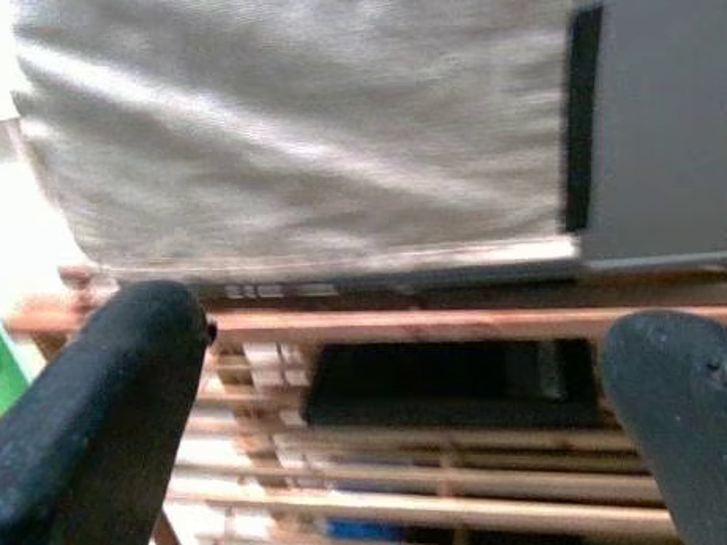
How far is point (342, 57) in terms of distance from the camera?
0.309 m

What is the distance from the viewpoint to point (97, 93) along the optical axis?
34.8 cm

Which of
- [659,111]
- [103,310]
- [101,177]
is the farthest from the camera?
[101,177]

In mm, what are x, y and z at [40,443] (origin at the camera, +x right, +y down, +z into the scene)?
(-30, 16, 60)

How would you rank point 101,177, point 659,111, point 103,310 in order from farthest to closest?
point 101,177
point 659,111
point 103,310

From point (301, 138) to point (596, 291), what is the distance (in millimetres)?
187

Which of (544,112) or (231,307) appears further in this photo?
(231,307)

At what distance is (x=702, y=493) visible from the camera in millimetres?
79

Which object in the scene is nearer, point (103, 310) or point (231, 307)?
point (103, 310)

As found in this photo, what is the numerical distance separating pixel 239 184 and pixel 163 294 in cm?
27.8

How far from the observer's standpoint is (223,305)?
0.423 m

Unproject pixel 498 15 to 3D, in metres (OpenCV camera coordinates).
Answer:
(0.060, -0.115, 0.285)

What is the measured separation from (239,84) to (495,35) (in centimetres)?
12.9

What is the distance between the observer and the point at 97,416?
0.065 meters

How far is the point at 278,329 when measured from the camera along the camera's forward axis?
16.04 inches

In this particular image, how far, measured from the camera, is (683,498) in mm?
83

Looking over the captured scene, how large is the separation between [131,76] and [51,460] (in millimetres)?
318

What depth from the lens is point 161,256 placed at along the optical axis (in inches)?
15.84

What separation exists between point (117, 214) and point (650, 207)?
0.999 feet

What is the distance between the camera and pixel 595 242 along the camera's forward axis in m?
0.344

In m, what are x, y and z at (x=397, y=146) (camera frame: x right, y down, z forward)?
(0.018, -0.065, 0.329)

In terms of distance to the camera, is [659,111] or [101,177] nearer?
[659,111]

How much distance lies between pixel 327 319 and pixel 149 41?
0.609ft
